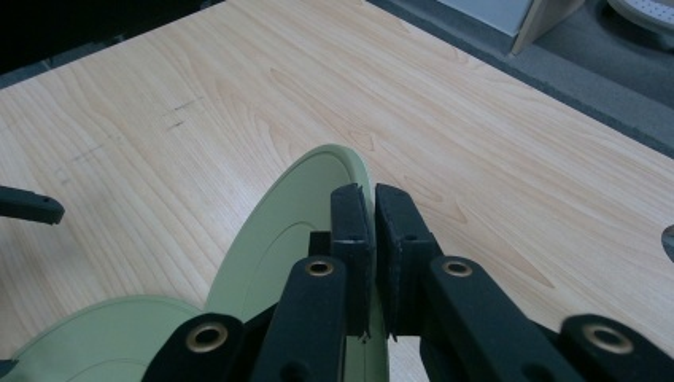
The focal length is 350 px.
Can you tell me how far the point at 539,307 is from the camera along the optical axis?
228mm

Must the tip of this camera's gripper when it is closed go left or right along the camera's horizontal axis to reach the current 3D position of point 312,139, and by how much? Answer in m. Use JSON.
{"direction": "left", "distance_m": 0.031}

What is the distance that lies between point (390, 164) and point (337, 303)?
246mm

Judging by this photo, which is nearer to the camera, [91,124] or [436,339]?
[436,339]

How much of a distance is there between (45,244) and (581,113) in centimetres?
47.8

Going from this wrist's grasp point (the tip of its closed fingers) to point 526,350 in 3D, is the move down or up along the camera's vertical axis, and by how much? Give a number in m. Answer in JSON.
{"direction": "down", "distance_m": 0.017}

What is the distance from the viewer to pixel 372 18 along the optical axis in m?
0.433

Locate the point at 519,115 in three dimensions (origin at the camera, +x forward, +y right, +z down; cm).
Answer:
(33.5, 17.8, -7.3)

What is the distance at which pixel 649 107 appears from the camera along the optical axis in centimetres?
119.8

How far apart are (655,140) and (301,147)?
4.382 feet

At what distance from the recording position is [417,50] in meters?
0.396

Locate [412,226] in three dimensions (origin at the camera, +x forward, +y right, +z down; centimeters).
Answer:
(8.3, 1.8, 0.9)

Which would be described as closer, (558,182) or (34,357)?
(34,357)

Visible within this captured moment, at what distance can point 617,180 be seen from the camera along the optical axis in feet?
0.955

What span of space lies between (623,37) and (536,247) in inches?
67.74

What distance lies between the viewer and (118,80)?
1.184 feet

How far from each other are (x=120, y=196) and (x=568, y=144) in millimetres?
392

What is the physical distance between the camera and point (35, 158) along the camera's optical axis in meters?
0.300

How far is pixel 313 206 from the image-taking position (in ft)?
0.553

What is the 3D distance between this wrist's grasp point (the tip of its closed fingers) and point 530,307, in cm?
18.1

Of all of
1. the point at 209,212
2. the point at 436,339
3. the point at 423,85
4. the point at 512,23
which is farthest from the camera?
the point at 512,23

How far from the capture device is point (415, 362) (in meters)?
0.211

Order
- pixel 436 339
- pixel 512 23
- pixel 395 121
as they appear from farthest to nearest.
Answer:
pixel 512 23, pixel 395 121, pixel 436 339

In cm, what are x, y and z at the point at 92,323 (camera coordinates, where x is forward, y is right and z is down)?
(21.2, -15.1, 8.3)

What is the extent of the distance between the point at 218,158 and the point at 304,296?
26.2 centimetres

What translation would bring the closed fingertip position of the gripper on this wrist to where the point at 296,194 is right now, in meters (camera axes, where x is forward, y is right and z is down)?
(0.063, -0.029, -0.004)

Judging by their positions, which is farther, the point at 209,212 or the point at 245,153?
the point at 245,153
